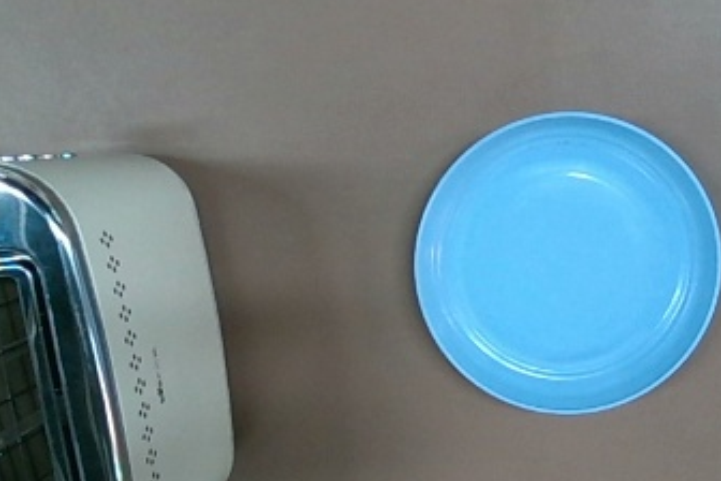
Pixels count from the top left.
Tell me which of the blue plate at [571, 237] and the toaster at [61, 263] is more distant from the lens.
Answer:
blue plate
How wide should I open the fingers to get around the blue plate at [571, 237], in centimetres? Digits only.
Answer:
19.9
